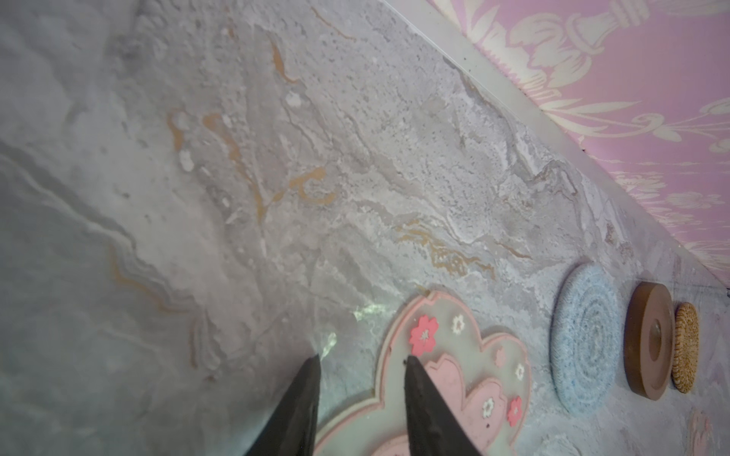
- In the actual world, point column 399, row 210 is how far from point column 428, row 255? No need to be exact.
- 3 cm.
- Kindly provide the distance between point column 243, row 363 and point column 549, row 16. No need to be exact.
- 22 cm.
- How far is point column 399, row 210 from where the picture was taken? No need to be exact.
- 12 cm.
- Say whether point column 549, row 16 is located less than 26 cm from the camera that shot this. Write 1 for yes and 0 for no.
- 1
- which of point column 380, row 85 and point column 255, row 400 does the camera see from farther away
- Point column 380, row 85.
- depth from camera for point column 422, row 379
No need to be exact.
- 8 cm.
